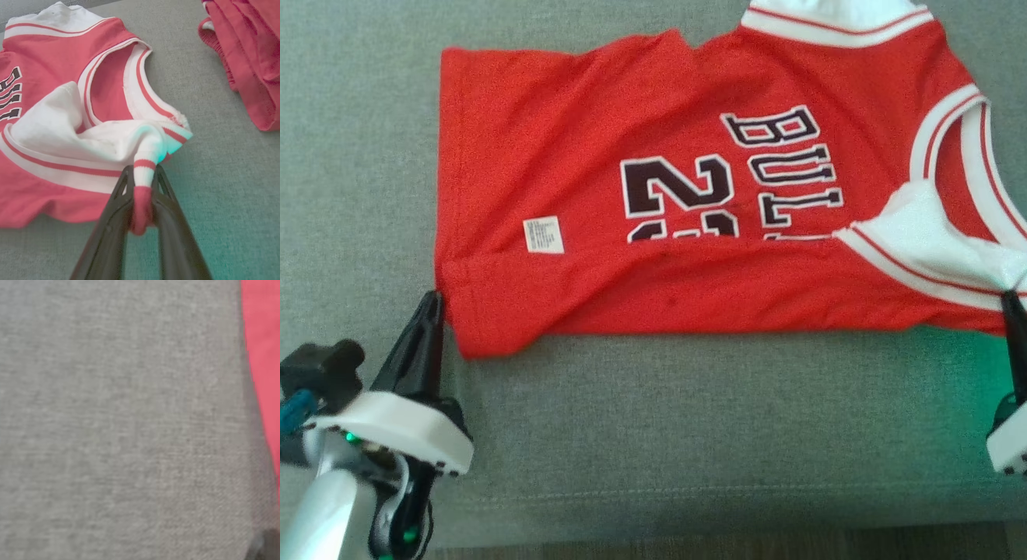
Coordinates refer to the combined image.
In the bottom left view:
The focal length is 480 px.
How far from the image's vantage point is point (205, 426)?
142 mm

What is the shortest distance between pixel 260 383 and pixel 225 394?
0.012m

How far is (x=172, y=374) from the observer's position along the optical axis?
156mm

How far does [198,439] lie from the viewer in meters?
0.138

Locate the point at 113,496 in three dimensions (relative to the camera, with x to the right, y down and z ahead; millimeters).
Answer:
(-7, 20, 127)

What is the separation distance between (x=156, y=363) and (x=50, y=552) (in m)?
0.070

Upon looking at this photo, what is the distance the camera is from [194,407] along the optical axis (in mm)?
147

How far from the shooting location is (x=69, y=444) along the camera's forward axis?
13.8 cm

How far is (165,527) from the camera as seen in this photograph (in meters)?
0.120

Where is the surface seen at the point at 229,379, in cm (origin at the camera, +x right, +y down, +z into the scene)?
(2.8, -1.3, 15.5)

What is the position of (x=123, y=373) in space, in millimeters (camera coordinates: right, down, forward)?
(-4, -14, 157)

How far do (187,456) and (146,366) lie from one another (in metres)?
0.037

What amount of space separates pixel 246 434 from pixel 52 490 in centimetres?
5.5

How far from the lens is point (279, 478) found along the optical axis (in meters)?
0.121

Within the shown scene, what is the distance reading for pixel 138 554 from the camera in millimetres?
116

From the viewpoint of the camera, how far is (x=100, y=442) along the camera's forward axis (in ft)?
0.455
